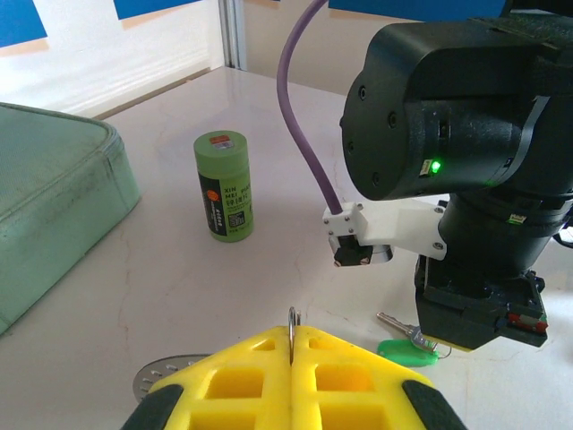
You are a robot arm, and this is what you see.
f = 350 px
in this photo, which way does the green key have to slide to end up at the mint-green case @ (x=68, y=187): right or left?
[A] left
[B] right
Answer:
A
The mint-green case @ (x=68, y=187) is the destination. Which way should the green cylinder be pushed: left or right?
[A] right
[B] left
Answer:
B
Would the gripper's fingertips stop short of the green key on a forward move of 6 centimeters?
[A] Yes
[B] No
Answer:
A
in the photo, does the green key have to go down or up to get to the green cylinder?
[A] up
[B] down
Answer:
A
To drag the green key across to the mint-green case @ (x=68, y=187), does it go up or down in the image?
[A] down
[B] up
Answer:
B
